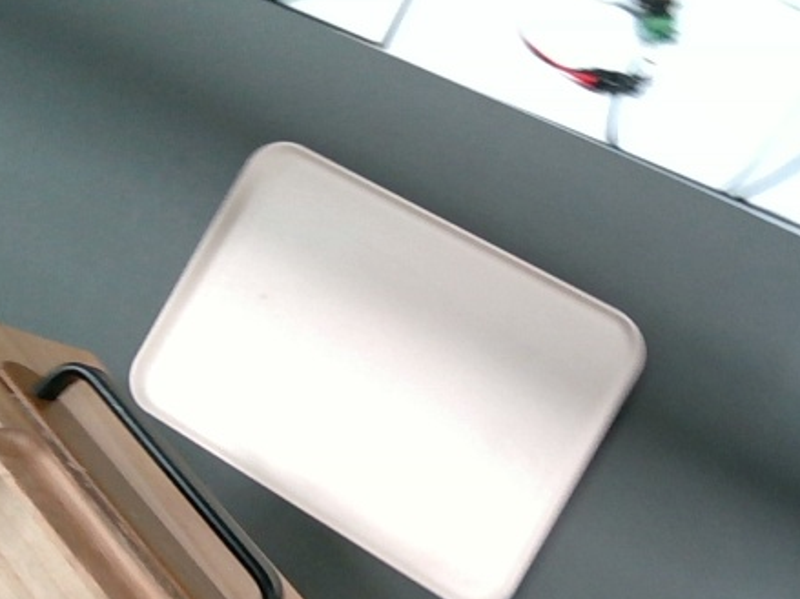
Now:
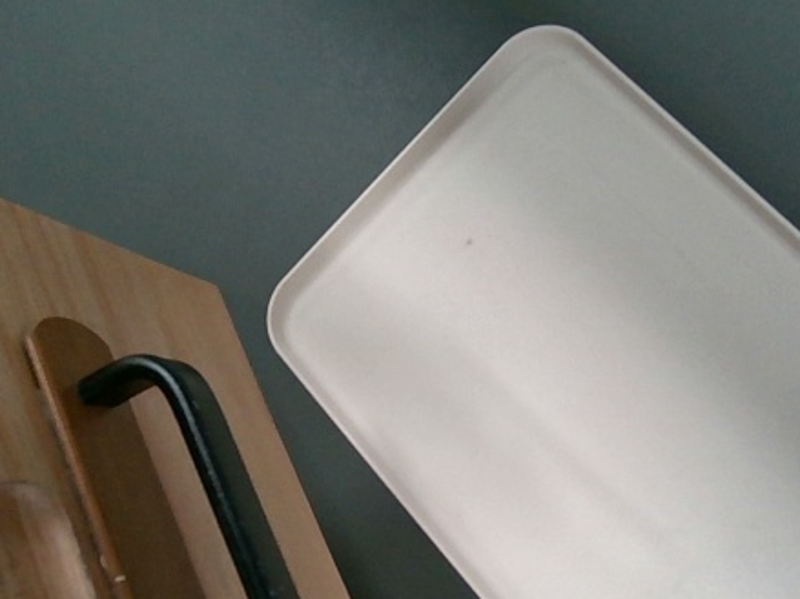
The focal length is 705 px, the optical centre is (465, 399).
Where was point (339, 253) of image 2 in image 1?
[173, 329]
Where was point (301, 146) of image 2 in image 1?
[124, 263]
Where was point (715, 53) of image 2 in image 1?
[385, 135]
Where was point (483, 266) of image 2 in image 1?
[277, 309]
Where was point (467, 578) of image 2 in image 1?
[326, 521]
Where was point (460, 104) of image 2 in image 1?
[230, 206]
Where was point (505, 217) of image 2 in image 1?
[282, 272]
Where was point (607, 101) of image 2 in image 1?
[327, 180]
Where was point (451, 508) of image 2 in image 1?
[301, 478]
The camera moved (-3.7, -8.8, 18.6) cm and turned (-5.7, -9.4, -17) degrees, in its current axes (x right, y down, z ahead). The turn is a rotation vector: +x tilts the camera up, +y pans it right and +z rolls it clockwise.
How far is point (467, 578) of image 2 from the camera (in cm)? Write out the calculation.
Same point in image 1: (326, 521)
Lens distortion: small
With the camera's turn undone = (326, 521) rotated by (5.7, 9.4, 17) degrees = (424, 421)
Shift in y = 421 - 578 = -157 px
Pixels from centre = 421 - 399 = 22 px
Depth = (focal length * move down - pixels from centre * move ahead) / shift = (705 * (-8.8) - 22 * 18.6) / (-157) = (-6204 - 409.2) / (-157) = -6613.2 / (-157) = 42.1 cm
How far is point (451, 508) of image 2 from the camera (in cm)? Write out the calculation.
Same point in image 1: (301, 478)
Lens distortion: small
With the camera's turn undone = (301, 478) rotated by (5.7, 9.4, 17) degrees = (413, 374)
Shift in y = 374 - 508 = -134 px
Pixels from centre = 374 - 399 = -25 px
Depth = (focal length * move down - pixels from centre * move ahead) / shift = (705 * (-8.8) - (-25) * 18.6) / (-134) = (-6204 - (-465)) / (-134) = -5739 / (-134) = 42.8 cm
